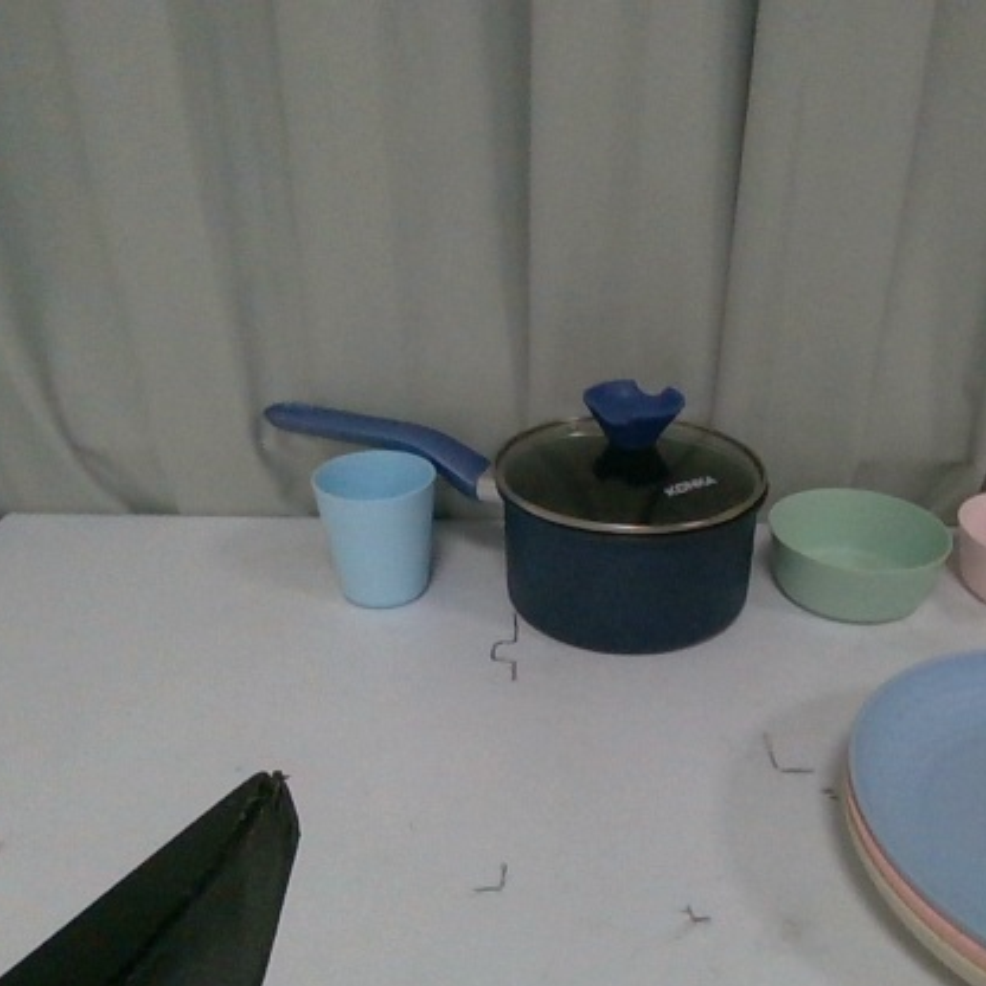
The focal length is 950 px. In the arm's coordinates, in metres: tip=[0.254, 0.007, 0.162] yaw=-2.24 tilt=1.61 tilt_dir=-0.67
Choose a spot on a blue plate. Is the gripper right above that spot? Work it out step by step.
Blue plate: pixel (970, 752)
Spot straight below the gripper: below the image
Offset right in the image ≈ 0.206 m
Offset up in the image ≈ 0.306 m
Image right, in the arm's axes = (cos(yaw), sin(yaw)) = (cos(-2.24), sin(-2.24)) = (-0.620, -0.784)
Image up, in the arm's axes = (-sin(yaw), cos(yaw)) = (0.784, -0.620)
Move = offset right * image right + offset up * image up = 0.206 * (-0.620, -0.784) + 0.306 * (0.784, -0.620) = (0.112, -0.351) m
Goal = tip + move = (0.254, 0.007) + (0.112, -0.351) = (0.366, -0.344) m
Distance to move = sqrt(0.112^2 + (-0.351)^2) = 0.368 m
Lined up (within 0.02 m)? 0.368 >= 0.02, so no
